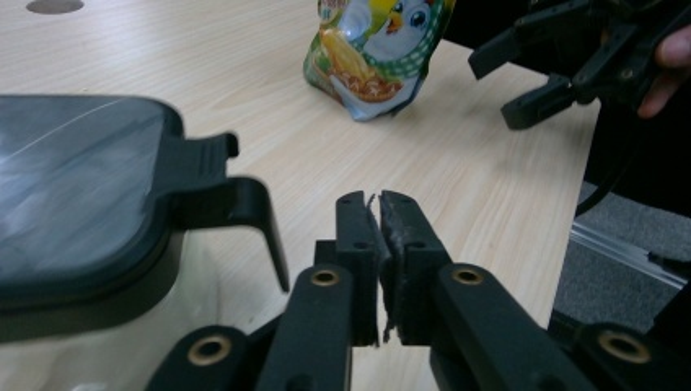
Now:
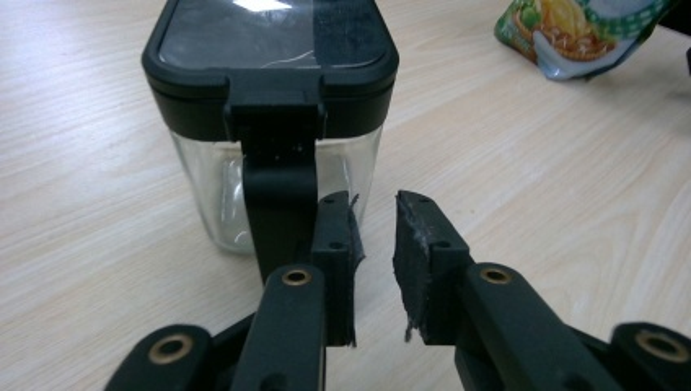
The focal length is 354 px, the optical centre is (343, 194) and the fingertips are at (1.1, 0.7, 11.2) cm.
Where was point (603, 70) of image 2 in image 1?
[403, 105]
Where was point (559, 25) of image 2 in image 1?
[347, 69]
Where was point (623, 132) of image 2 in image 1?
[425, 169]
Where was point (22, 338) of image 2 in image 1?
out of view
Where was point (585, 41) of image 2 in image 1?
[373, 84]
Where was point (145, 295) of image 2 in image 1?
out of view
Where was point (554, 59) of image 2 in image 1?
[354, 101]
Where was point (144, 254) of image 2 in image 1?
out of view
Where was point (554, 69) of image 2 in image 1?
[358, 110]
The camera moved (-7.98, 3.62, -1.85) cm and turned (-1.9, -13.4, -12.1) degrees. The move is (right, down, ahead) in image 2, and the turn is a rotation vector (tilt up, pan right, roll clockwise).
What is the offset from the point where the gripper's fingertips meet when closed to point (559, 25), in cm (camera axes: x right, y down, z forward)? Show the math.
Same point in image 1: (347, 69)
Lens distortion: small
With the camera's turn undone = (347, 69) rotated by (1.9, 13.4, 12.1) degrees = (461, 63)
Shift in x = 461 - 559 = -98 px
Pixels from centre = 461 - 343 = 118 px
Depth = (focal length · move right - pixels from centre · move ahead) / shift = (354 · (-7.98) - 118 · (-1.85)) / (-98) = (-2824.92 - (-218.3)) / (-98) = -2606.62 / (-98) = 26.6 cm
Right of the camera ≈ 16.5 cm
Down from the camera ≈ -12.9 cm
Offset = (right, down, depth) - fingertips = (16.5, -12.9, 26.6) - (1.1, 0.7, 11.2) = (15.4, -13.6, 15.4) cm
Between the fingers? no
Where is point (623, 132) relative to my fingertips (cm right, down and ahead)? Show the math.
Same point in image 1: (425, 169)
Lens distortion: small
With the camera's turn undone = (425, 169) rotated by (1.9, 13.4, 12.1) degrees = (524, 183)
Shift in x = 524 - 623 = -99 px
Pixels from centre = 524 - 343 = 181 px
Depth = (focal length · move right - pixels from centre · move ahead) / shift = (354 · (-7.98) - 181 · (-1.85)) / (-99) = (-2824.92 - (-334.85)) / (-99) = -2490.07 / (-99) = 25.2 cm
Right of the camera ≈ 20.2 cm
Down from the camera ≈ -4.5 cm
Offset = (right, down, depth) - fingertips = (20.2, -4.5, 25.2) - (1.1, 0.7, 11.2) = (19.1, -5.2, 14.0) cm
Between the fingers? no
